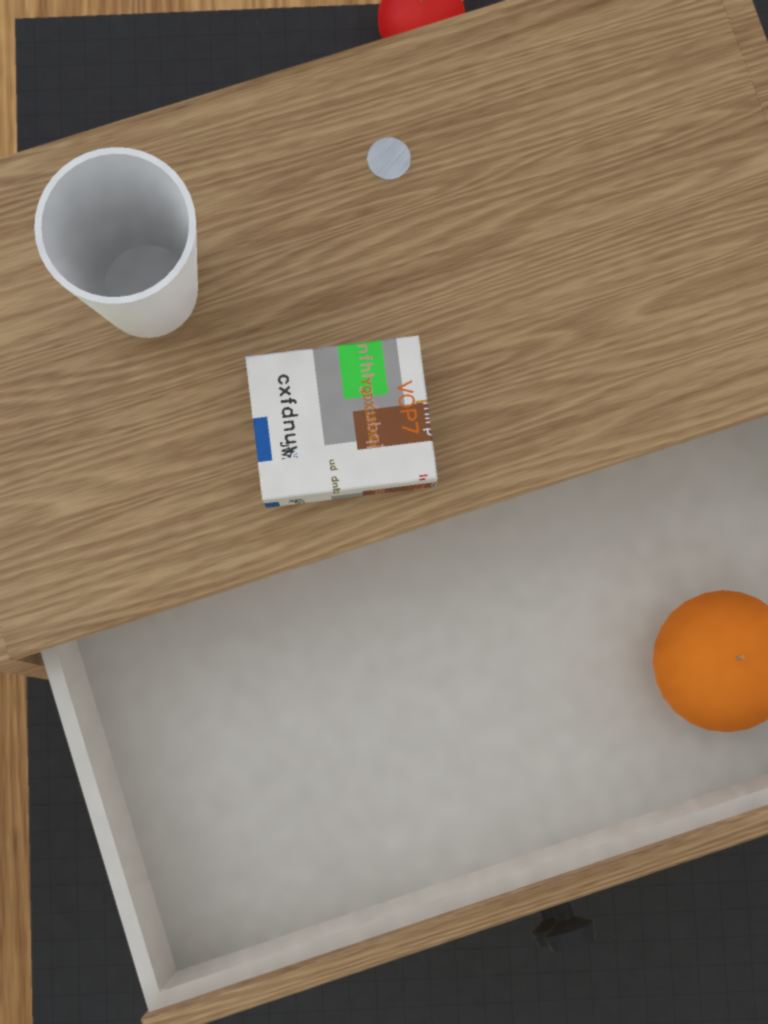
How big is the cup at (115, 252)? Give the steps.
Actual span ≈ 7.2 cm
Edge pixels: (80, 299), (176, 173)
Apparent span = √((176 - 80)² + (299 - 173)²) = 158 px
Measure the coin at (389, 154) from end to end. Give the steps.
Actual span ≈ 2.3 cm
Edge pixels: (389, 137), (389, 180)
Apparent span = 180 - 137 = 43 px
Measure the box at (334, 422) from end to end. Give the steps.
Actual span ≈ 8.6 cm
Edge pixels: (254, 432), (428, 411)
Apparent span = √((428 - 254)² + (432 - 411)²) = 175 px
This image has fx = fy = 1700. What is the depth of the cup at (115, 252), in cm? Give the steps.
Depth = focal length · actual span / apparent span = 1700 · 7.2 / 158 = 77.5 cm
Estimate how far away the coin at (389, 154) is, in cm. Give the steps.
Depth = focal length · actual span / apparent span = 1700 · 2.3 / 43 = 90.9 cm
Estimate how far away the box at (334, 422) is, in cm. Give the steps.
Depth = focal length · actual span / apparent span = 1700 · 8.6 / 175 = 83.5 cm
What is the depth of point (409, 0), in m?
1.43
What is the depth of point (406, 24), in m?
1.43
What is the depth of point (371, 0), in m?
2.19
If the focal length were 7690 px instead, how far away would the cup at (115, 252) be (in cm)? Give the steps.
Depth = focal length · actual span / apparent span = 7690 · 7.2 / 158 = 350.4 cm
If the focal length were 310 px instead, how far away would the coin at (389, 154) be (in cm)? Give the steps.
Depth = focal length · actual span / apparent span = 310 · 2.3 / 43 = 16.6 cm
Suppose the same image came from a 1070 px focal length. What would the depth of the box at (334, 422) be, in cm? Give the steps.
Depth = focal length · actual span / apparent span = 1070 · 8.6 / 175 = 52.6 cm
